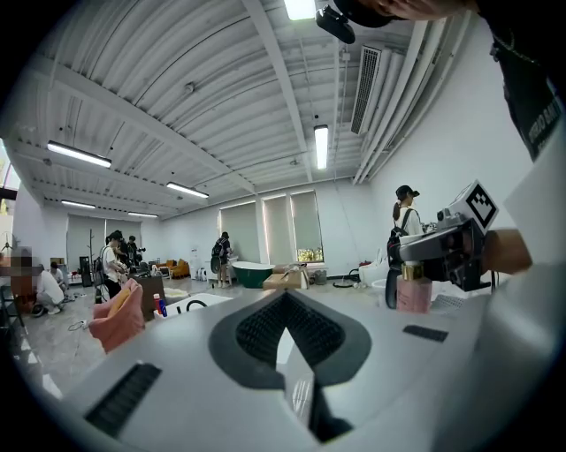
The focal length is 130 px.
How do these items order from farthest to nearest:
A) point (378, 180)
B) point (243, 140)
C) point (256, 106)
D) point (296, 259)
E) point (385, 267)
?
1. point (296, 259)
2. point (378, 180)
3. point (385, 267)
4. point (243, 140)
5. point (256, 106)

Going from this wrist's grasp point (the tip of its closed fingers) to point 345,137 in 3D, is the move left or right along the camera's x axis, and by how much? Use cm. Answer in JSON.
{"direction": "right", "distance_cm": 113.3}

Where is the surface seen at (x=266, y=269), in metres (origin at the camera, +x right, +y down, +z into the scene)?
(-0.417, 1.111, 3.190)

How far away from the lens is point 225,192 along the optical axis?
416.2 cm

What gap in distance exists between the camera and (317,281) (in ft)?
10.52

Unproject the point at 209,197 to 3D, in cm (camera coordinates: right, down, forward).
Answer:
(-271.1, -101.9, 444.1)

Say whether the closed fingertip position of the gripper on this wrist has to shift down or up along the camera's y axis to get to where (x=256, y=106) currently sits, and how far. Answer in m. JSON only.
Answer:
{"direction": "up", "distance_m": 1.608}

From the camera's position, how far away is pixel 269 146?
226.0cm

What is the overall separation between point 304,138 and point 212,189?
3.10 metres

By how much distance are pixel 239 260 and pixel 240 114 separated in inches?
161.59

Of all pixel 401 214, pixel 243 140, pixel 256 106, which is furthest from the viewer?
pixel 243 140

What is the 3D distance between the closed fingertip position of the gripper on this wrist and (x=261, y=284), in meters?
3.50

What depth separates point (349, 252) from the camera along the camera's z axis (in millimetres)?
3439

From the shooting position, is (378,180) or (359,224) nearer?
(378,180)

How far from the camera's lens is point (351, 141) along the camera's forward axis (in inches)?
85.79

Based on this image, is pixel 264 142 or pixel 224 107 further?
pixel 264 142

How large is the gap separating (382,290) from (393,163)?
233.1 centimetres

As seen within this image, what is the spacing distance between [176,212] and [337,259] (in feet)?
20.24

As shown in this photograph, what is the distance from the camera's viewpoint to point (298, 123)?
151.2 centimetres

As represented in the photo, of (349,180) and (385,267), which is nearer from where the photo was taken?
(385,267)

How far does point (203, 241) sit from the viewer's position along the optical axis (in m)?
4.65

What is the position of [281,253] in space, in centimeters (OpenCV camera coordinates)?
(-5.5, 89.0, 404.8)

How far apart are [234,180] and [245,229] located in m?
1.79

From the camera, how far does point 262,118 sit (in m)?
1.60

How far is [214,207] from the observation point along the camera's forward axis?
181.29 inches

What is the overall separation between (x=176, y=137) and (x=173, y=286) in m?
4.17

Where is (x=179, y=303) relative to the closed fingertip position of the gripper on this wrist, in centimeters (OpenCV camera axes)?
(-132.8, 94.8, 118.8)
